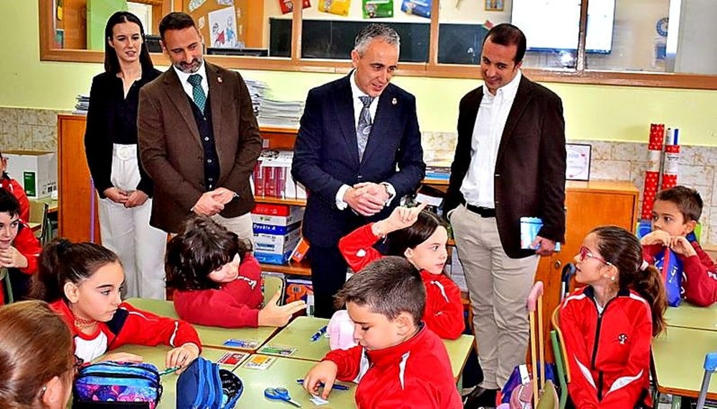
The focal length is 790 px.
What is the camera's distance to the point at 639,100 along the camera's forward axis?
4.46 metres

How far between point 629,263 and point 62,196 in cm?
345

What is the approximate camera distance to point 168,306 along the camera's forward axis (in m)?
3.04

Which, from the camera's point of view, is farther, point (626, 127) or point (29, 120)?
point (29, 120)

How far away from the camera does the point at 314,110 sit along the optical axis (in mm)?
3346

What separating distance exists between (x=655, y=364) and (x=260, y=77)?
3.13m

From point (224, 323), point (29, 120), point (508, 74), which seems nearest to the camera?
point (224, 323)

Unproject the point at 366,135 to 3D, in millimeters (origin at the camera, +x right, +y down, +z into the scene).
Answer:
(35, -287, 3330)

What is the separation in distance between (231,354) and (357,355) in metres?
0.44

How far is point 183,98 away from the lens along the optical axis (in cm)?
343

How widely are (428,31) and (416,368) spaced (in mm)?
3186

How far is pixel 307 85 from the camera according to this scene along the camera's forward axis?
16.0 ft

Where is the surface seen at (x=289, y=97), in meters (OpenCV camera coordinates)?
(-0.43, -0.65, 4.88)

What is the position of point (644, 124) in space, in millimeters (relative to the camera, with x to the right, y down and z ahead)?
(1608, -449, 4457)

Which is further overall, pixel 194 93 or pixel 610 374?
pixel 194 93

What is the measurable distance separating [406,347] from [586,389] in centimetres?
94

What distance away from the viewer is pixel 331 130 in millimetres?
3311

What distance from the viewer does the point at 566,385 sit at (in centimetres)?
266

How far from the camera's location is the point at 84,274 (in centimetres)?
254

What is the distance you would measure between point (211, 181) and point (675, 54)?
9.11 ft

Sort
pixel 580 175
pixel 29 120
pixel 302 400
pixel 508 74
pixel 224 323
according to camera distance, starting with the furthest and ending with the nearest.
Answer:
pixel 29 120 > pixel 580 175 > pixel 508 74 > pixel 224 323 > pixel 302 400

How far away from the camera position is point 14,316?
5.49ft

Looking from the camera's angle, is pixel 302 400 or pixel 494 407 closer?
pixel 302 400
